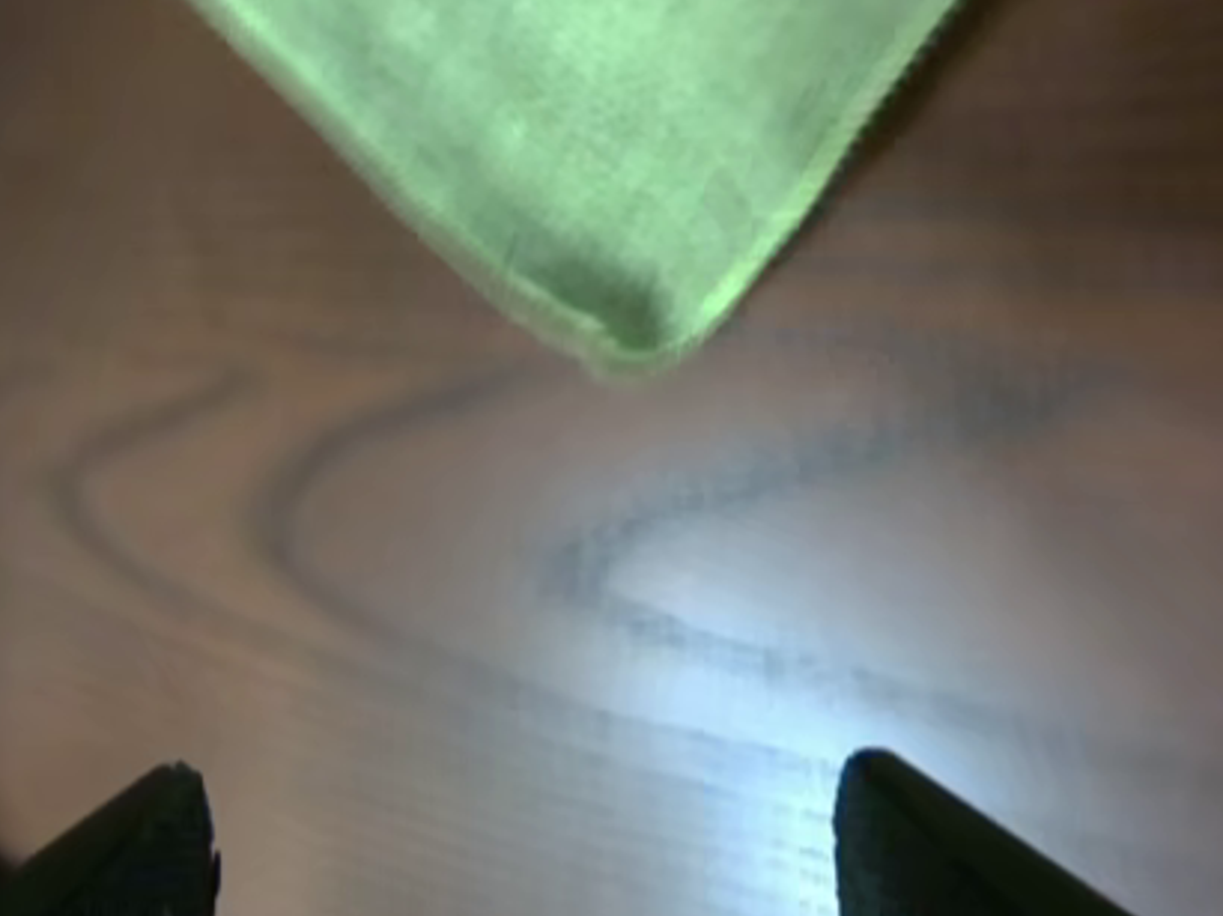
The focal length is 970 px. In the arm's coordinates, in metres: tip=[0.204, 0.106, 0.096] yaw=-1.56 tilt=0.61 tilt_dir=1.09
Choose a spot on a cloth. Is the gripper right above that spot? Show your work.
Cloth: at (595, 105)
Where the gripper would land: (808, 586)
Error right in the image ≈ -0.045 m
Error up in the image ≈ 0.092 m
Image right, in the arm's axes = (cos(yaw), sin(yaw)) = (cos(-1.56), sin(-1.56)) = (0.011, -1.000)
Image up, in the arm's axes = (-sin(yaw), cos(yaw)) = (1.000, 0.011)
Move = error right × image right + error up × image up = -0.045 × (0.011, -1.000) + 0.092 × (1.000, 0.011) = (0.092, 0.046) m
New position = tip + move = (0.204, 0.106) + (0.092, 0.046) = (0.296, 0.152) m
Distance to move = √(0.092² + 0.046²) = 0.103 m
Lined up (within 0.02 m)? 0.103 ≥ 0.02, so no
